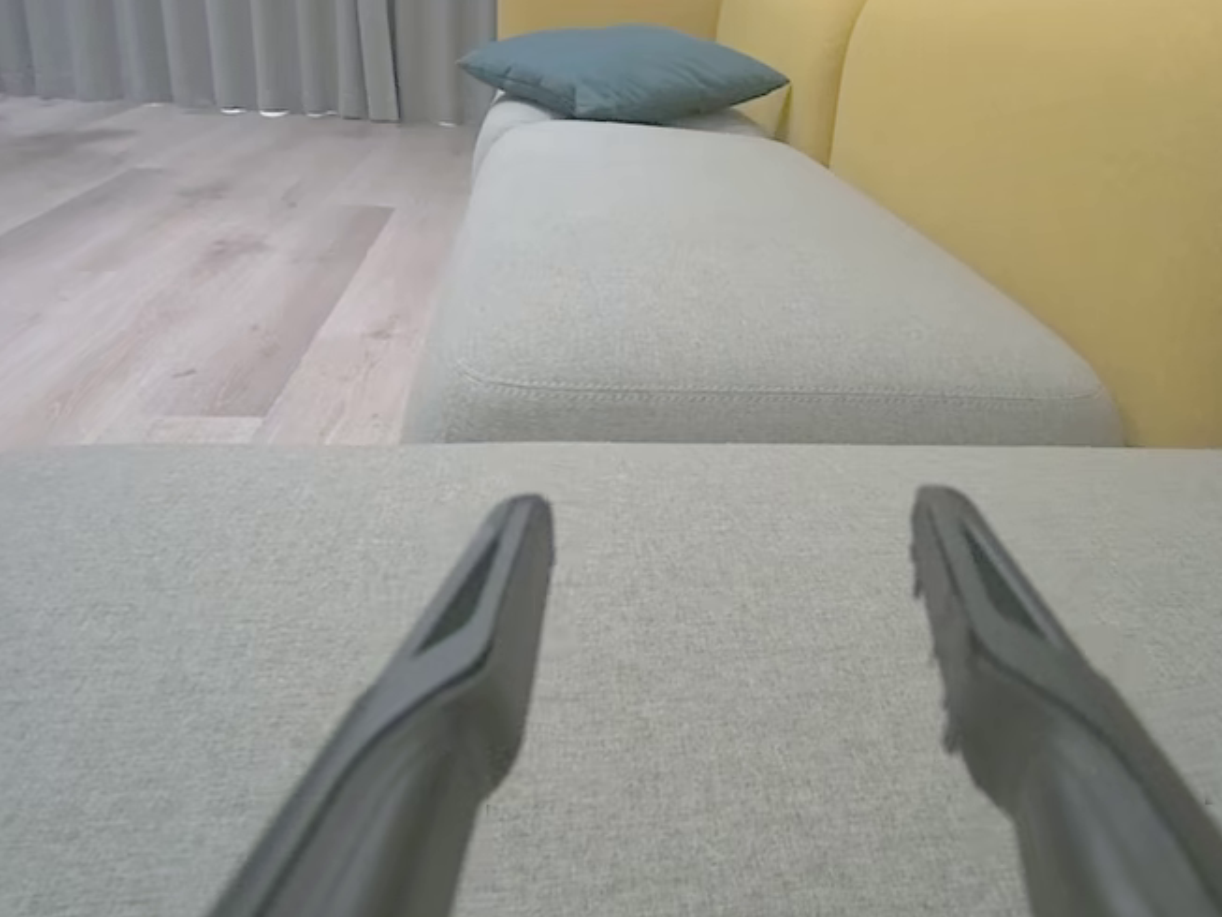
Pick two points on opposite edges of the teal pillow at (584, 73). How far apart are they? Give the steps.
Real size: about 61.4 cm
Edges: (468, 73), (781, 73)
Apparent size = 781 - 468 = 313 px
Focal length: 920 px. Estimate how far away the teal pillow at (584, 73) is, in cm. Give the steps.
Distance from the camera = focal length * real size / apparent size = 920 * 61.4 / 313 = 180.5 cm
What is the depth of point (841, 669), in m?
0.32
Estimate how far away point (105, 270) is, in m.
1.69
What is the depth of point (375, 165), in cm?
273.8
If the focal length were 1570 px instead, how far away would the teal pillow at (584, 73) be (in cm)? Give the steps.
Distance from the camera = focal length * real size / apparent size = 1570 * 61.4 / 313 = 308.0 cm
